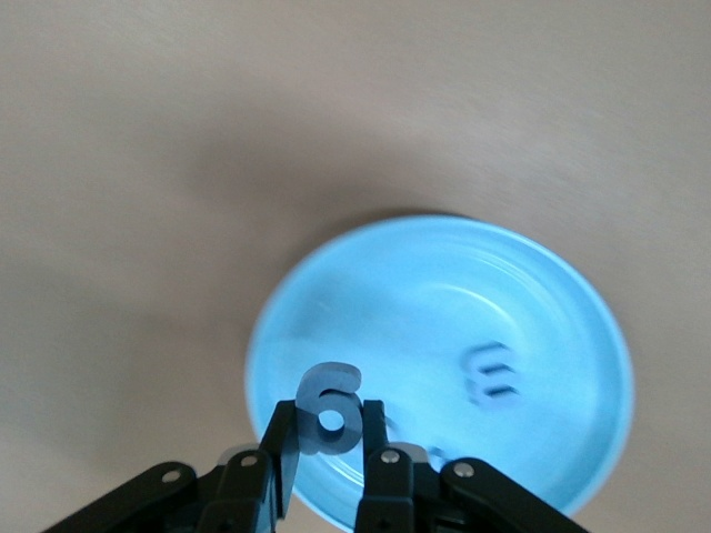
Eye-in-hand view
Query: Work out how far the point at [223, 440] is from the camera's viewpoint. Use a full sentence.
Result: Along the camera's viewing axis, the point at [223, 440] is 10.8 in out.
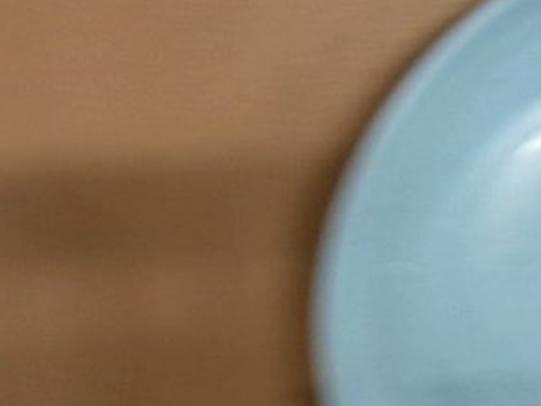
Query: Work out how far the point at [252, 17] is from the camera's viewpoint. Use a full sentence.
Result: Along the camera's viewing axis, the point at [252, 17] is 8.0 in out.
